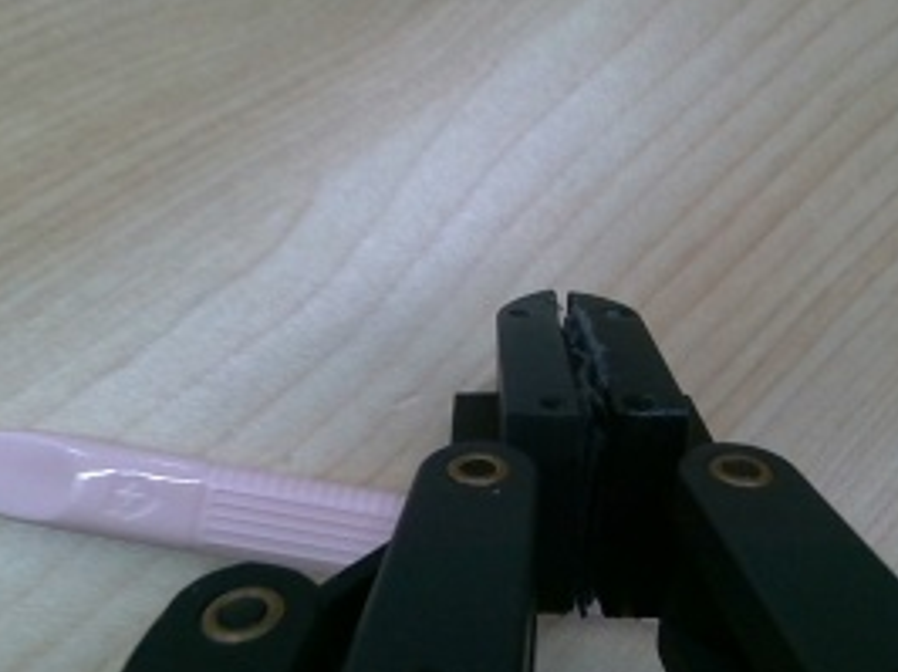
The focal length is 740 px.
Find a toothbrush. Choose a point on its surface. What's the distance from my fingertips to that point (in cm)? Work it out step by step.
Where the fingertips would meet: at (552, 393), depth ~ 11.4 cm
Toothbrush: at (75, 484), depth ~ 10.5 cm
Forward = object depth - fingertip depth = 10.5 - 11.4 = -0.9 cm
Right of the fingertips ~ -6.9 cm
Down from the fingertips ~ 1.3 cm
Straight-line distance = sqrt(forward**2 + right**2 + down**2) = sqrt((-0.9)**2 + (-6.9)**2 + 1.3**2) = 7.1 cm
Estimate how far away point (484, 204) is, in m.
0.12
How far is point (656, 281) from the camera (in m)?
0.13
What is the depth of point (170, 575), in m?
0.10
